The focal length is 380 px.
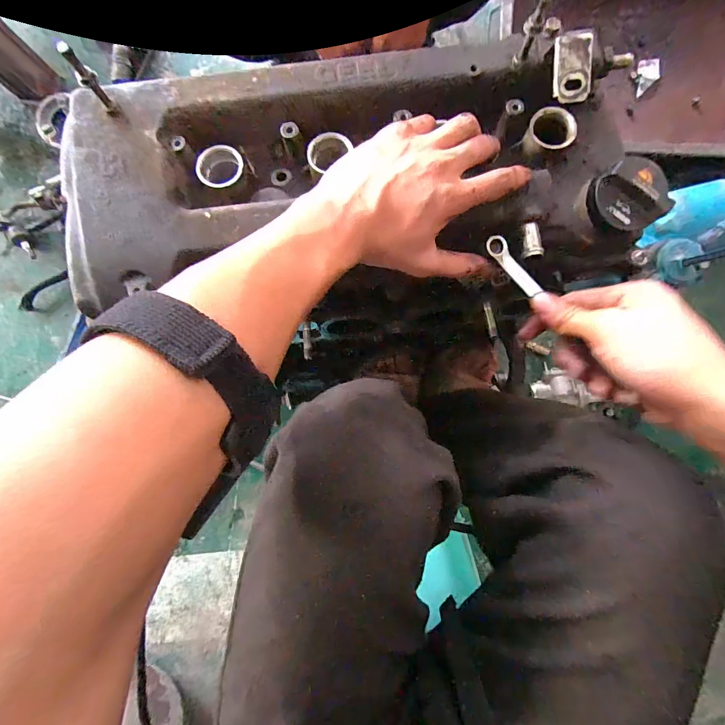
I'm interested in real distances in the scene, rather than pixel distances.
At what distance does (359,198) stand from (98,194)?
0.20m

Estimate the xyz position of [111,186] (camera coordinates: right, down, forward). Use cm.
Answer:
(-18.9, -13.3, 28.5)

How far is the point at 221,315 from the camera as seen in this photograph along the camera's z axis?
0.15 m

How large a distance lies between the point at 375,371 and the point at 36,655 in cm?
33.2

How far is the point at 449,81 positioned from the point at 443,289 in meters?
0.17

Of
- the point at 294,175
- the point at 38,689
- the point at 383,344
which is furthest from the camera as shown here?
the point at 383,344

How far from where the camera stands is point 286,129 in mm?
292

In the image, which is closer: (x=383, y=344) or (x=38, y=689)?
(x=38, y=689)

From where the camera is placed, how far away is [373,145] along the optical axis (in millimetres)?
250

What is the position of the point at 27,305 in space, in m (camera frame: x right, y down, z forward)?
(-0.801, -0.137, 0.903)

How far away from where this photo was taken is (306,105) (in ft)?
0.96

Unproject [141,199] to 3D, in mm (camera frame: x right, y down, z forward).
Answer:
(-167, -124, 286)

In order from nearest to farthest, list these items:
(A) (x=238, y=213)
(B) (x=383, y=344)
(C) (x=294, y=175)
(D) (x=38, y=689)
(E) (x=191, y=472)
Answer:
1. (D) (x=38, y=689)
2. (E) (x=191, y=472)
3. (A) (x=238, y=213)
4. (C) (x=294, y=175)
5. (B) (x=383, y=344)

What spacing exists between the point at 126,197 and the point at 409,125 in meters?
0.21

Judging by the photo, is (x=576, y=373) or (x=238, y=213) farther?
(x=238, y=213)

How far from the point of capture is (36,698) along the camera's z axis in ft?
0.26

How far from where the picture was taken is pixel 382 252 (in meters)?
0.26

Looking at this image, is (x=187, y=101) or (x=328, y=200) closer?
(x=328, y=200)

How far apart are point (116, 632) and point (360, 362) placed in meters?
0.31

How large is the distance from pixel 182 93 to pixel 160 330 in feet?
0.87

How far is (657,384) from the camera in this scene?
211 millimetres

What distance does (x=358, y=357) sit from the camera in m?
0.39

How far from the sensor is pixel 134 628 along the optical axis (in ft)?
0.35
